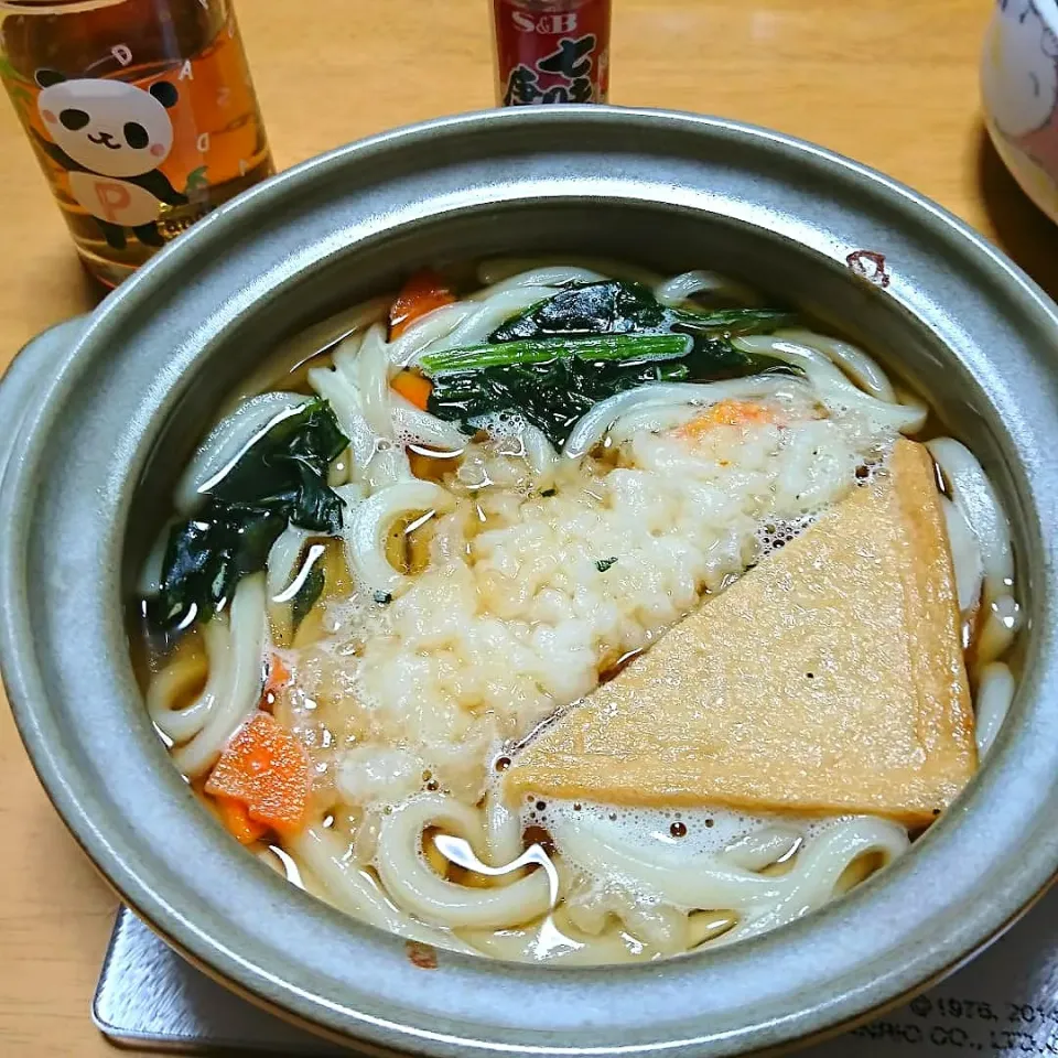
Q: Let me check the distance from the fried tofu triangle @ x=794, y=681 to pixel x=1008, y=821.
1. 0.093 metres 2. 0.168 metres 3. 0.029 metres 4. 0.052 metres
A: 4
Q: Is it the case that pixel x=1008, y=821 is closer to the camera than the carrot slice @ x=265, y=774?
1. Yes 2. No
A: 1
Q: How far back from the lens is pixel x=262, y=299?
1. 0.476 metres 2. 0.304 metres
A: 2
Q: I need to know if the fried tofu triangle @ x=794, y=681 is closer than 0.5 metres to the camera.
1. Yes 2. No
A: 1
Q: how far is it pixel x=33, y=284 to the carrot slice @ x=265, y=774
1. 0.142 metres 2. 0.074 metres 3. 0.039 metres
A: 1
